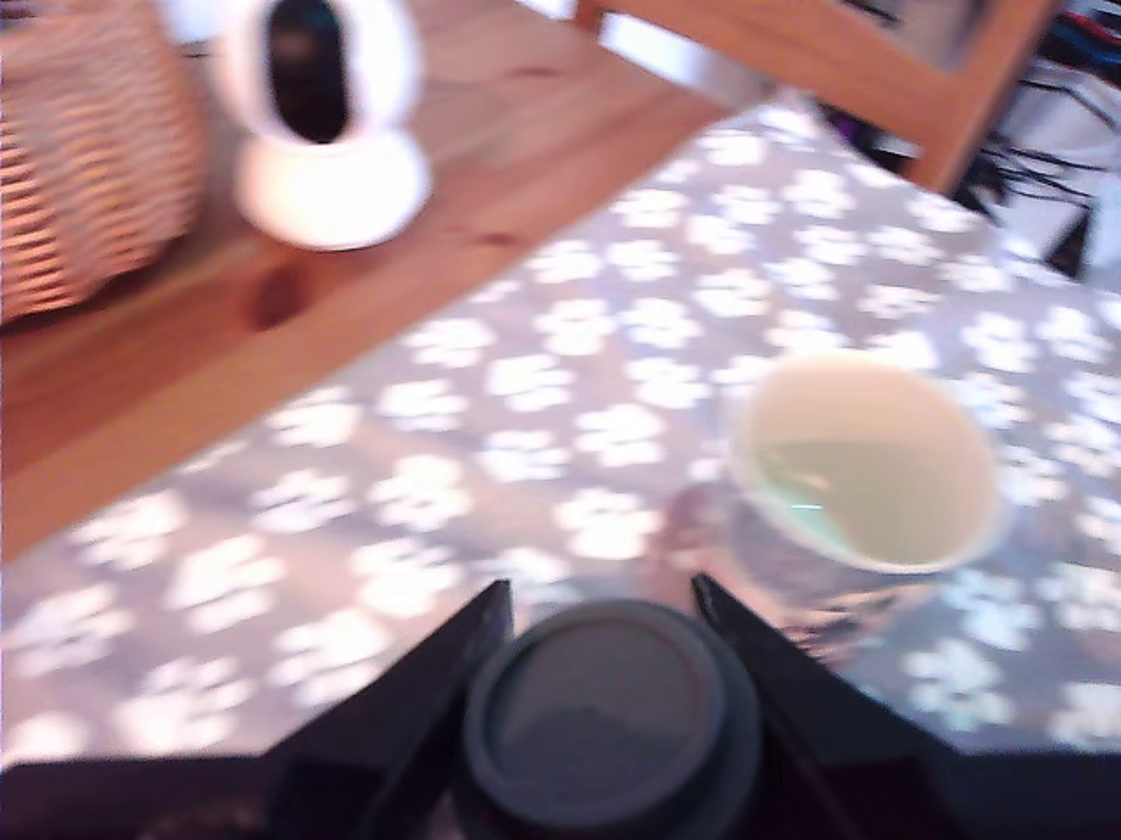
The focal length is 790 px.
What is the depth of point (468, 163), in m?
0.445
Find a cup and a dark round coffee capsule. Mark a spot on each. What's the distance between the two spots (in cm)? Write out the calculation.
Cup: pixel (866, 461), depth: about 28.5 cm
Dark round coffee capsule: pixel (608, 713), depth: about 8.4 cm
Difference across the image: about 10.6 cm
Depth difference = 28.5 - 8.4 = 20.1 cm
Distance = sqrt(difference across the image^2 + depth difference^2) = sqrt(10.6^2 + 20.1^2) = 22.7 cm
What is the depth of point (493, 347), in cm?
35.7
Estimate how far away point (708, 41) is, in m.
0.607
